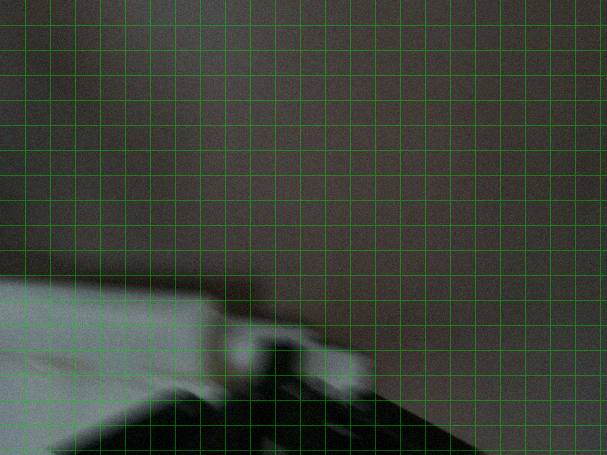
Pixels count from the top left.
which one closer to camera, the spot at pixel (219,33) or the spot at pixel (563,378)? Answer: spot at pixel (563,378)
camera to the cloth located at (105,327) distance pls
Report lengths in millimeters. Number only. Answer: 154
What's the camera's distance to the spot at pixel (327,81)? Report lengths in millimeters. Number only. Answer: 171
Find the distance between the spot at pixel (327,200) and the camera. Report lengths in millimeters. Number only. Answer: 166
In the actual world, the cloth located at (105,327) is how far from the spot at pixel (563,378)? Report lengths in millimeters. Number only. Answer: 190
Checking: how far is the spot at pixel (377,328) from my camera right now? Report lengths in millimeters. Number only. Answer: 159
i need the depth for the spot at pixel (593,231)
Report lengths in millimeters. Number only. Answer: 150
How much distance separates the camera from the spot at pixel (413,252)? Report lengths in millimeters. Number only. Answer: 159
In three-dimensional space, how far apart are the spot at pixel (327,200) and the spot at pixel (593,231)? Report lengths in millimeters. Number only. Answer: 111
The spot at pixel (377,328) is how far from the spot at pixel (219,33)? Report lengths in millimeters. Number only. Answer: 159
